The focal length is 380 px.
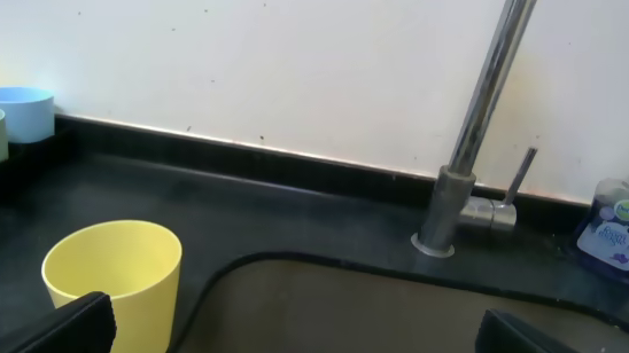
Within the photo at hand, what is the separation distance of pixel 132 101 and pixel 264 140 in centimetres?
18.0

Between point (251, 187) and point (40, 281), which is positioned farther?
point (251, 187)

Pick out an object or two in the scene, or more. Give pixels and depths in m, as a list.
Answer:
- blue soap bottle [619,234]: 0.401 m

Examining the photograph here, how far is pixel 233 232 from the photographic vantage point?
0.388 metres

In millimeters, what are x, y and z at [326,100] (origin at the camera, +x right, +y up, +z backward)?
(14, 93, -464)

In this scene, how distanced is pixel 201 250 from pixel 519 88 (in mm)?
392

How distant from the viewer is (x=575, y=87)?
438 mm

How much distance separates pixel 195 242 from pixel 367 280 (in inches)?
6.73

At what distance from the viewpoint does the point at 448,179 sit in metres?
0.374

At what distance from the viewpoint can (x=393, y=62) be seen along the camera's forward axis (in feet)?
1.446

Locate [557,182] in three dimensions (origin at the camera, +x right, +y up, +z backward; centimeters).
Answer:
(30.2, -0.8, -48.2)

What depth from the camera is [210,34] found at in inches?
17.40

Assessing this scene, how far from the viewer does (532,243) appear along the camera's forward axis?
45.3 cm

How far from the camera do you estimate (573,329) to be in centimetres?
34.3

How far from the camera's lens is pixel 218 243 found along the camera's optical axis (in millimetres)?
368

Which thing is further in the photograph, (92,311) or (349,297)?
(349,297)

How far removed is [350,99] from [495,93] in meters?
0.166

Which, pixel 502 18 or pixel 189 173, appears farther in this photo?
pixel 189 173
